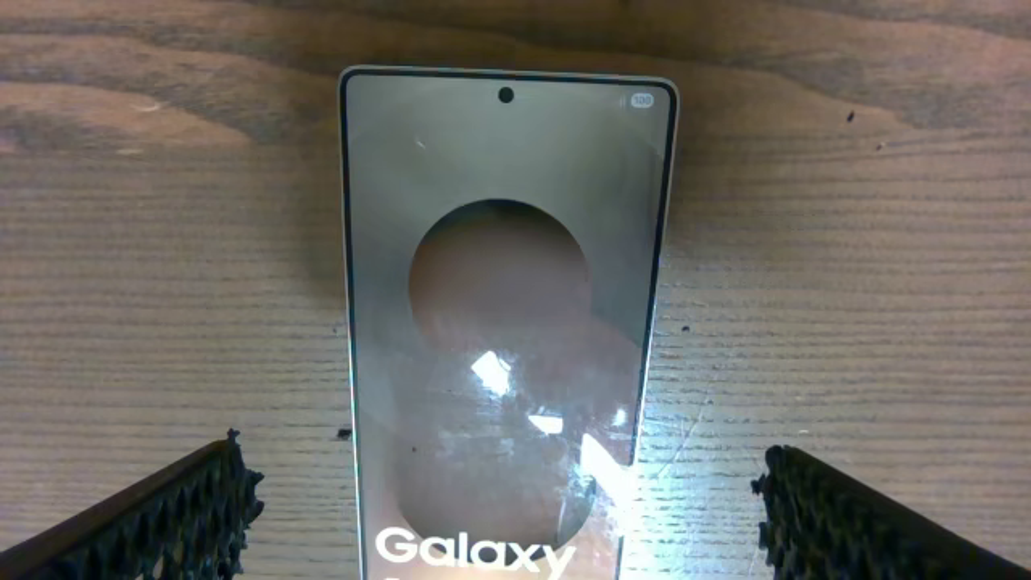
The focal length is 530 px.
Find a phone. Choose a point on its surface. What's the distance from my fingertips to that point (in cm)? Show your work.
Where the fingertips would meet: at (514, 475), depth ≈ 9.5 cm
Phone: at (509, 163), depth ≈ 12.2 cm
Forward = object depth − fingertip depth = 12.2 − 9.5 = 2.7 cm
Right of the fingertips ≈ -0.1 cm
Down from the fingertips ≈ -6.3 cm
Distance = √(forward² + right² + down²) = √(2.7² + (-0.1)² + (-6.3)²) = 6.9 cm
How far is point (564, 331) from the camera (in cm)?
13.2
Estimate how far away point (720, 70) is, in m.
0.12
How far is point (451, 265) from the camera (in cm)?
12.9
